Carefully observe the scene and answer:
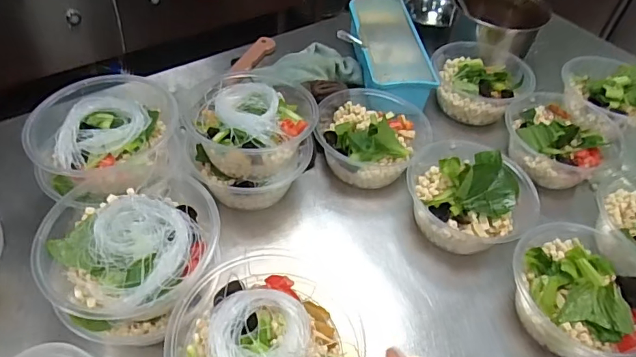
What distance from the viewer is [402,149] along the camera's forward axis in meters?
0.688

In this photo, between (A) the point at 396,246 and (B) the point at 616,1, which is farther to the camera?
(B) the point at 616,1

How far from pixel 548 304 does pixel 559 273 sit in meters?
0.040

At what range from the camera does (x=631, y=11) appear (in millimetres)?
1646

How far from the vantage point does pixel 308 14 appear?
1887 millimetres

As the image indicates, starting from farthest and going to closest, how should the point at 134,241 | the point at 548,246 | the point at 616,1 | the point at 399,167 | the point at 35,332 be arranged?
1. the point at 616,1
2. the point at 399,167
3. the point at 548,246
4. the point at 35,332
5. the point at 134,241

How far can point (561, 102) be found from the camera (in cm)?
82.8

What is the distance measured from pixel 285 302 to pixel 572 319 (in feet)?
1.067

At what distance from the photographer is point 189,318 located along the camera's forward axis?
450 millimetres

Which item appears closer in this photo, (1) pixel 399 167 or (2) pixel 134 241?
(2) pixel 134 241

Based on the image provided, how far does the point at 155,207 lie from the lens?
1.546 ft

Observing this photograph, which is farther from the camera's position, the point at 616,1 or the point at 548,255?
the point at 616,1

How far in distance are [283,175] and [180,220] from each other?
7.50 inches

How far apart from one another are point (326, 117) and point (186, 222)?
31.9cm

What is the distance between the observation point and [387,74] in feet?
2.514

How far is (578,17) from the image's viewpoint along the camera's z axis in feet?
5.973

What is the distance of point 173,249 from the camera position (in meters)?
0.451

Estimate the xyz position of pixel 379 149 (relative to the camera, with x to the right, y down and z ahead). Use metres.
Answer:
(0.085, -0.041, 0.672)

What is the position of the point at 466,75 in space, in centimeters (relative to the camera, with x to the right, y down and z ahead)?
(25.0, -17.3, 81.4)

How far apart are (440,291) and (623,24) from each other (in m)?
1.571

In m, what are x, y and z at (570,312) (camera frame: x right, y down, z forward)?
(0.276, 0.147, 0.531)

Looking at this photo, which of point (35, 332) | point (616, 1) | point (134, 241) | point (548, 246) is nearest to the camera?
point (134, 241)

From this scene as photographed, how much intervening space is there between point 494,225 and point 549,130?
21.7cm
